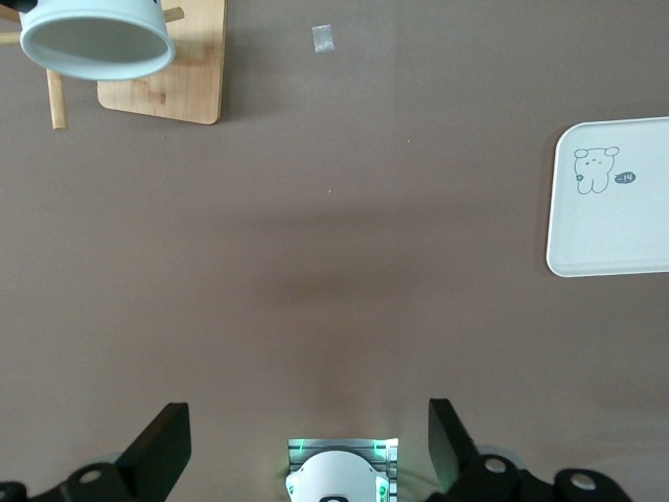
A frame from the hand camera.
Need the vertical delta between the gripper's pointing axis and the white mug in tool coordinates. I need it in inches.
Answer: A correction of 8.2 inches up.
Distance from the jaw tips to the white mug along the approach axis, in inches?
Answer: Estimated 5.9 inches.
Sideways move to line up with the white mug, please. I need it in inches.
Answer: 7.0 inches left to line up with the white mug.
